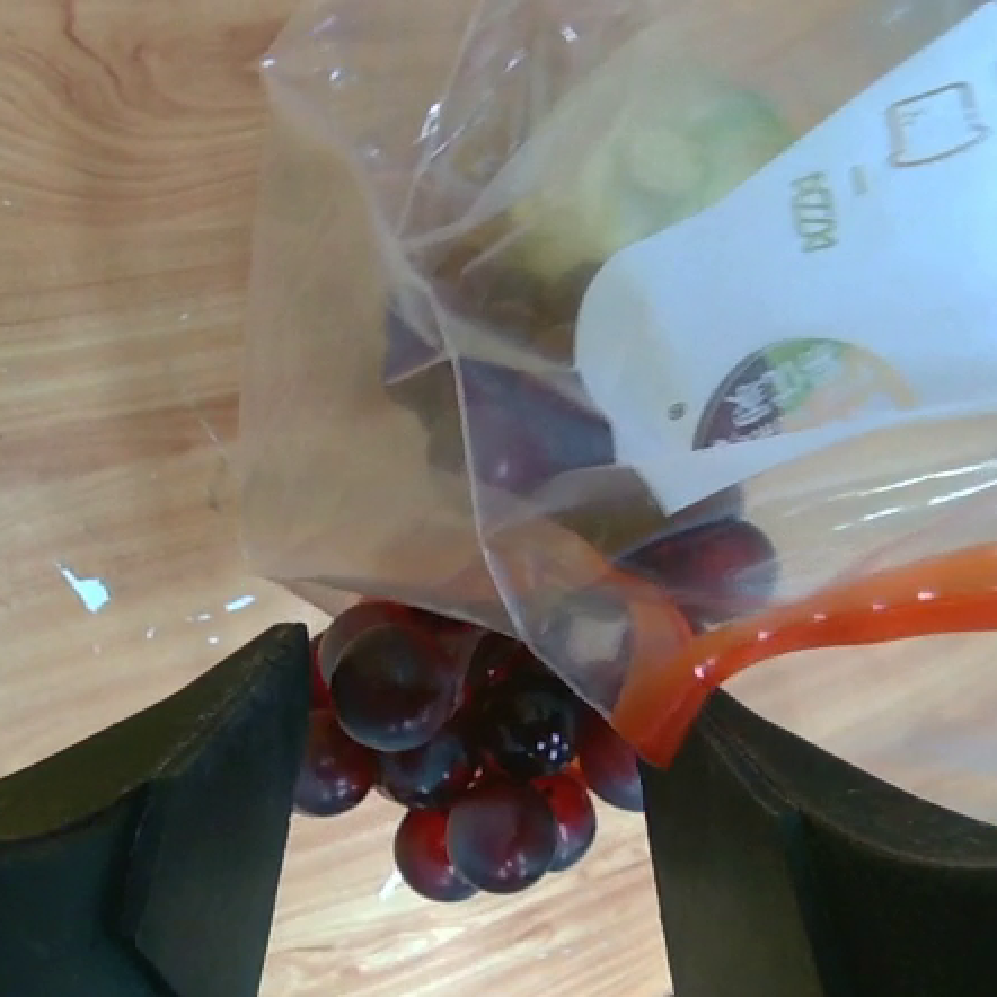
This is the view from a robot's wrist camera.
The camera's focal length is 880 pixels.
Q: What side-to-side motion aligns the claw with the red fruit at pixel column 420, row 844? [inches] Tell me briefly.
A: 0.3 inches to the left, approximately.
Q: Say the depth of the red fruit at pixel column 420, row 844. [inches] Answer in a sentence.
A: The red fruit at pixel column 420, row 844 sits about 6.4 inches away.
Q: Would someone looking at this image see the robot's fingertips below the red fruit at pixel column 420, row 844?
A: No.
